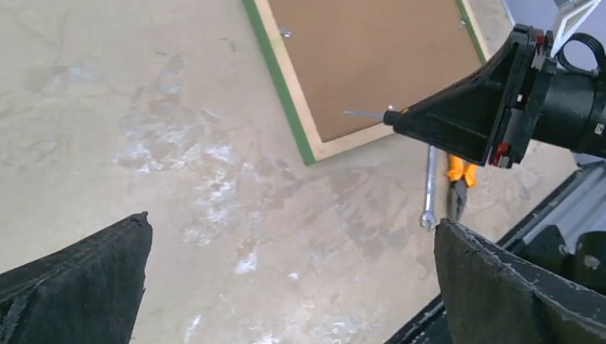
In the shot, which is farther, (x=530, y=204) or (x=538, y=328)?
(x=530, y=204)

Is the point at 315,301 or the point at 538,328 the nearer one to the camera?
the point at 538,328

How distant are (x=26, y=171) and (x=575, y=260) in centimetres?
54.7

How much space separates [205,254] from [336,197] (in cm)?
14.6

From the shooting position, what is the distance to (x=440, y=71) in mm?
580

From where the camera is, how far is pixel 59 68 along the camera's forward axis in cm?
37.2

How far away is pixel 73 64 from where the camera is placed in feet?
1.24

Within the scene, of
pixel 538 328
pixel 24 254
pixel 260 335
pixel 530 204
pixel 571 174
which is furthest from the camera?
pixel 571 174

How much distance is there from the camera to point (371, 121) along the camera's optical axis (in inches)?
19.99

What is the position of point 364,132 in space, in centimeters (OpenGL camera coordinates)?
(6.6, 4.2, -48.9)

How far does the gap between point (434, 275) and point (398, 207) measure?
0.289ft

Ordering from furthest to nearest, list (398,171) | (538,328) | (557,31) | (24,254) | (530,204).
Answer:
1. (530,204)
2. (398,171)
3. (24,254)
4. (557,31)
5. (538,328)

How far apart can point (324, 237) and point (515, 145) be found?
0.20m

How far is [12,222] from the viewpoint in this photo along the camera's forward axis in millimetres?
338

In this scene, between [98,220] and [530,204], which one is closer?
[98,220]

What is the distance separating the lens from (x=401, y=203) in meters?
0.52

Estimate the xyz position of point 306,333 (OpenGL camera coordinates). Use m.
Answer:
(0.003, -0.147, -0.432)

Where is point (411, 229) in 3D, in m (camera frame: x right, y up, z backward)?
(0.121, -0.064, -0.518)

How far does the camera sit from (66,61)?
0.38 meters

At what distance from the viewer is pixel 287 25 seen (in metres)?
0.48

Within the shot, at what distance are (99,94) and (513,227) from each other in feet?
1.70

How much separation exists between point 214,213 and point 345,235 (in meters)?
0.14

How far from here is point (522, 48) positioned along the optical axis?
0.30 metres
